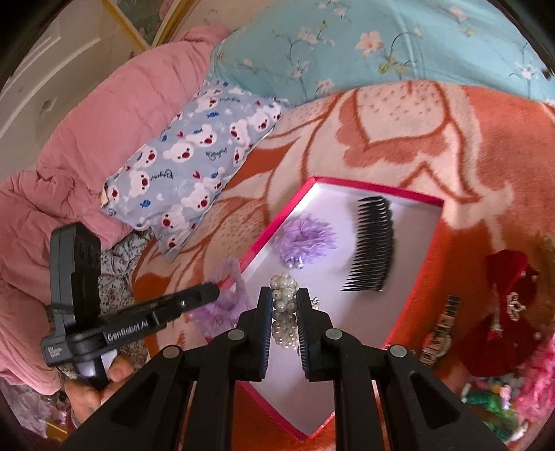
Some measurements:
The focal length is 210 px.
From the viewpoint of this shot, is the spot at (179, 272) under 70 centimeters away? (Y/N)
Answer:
Y.
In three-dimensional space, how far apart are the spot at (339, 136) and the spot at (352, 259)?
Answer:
27.8 centimeters.
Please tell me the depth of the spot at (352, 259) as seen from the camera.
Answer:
23.8 centimeters.
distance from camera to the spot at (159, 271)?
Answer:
46.0 centimeters.
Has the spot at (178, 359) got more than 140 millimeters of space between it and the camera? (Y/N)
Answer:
N.
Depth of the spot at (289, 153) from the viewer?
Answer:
46.3 centimeters.
